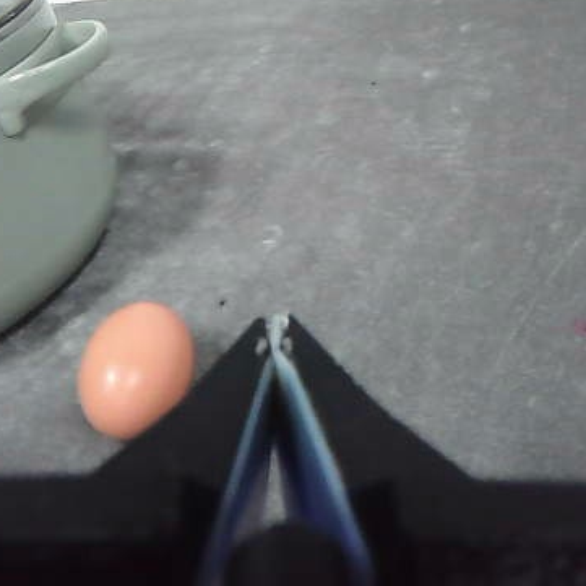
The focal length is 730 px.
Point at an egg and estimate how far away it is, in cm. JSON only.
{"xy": [138, 357], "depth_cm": 27.4}
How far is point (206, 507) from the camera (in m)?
0.068
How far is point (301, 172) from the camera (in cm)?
43.5
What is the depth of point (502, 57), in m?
0.510
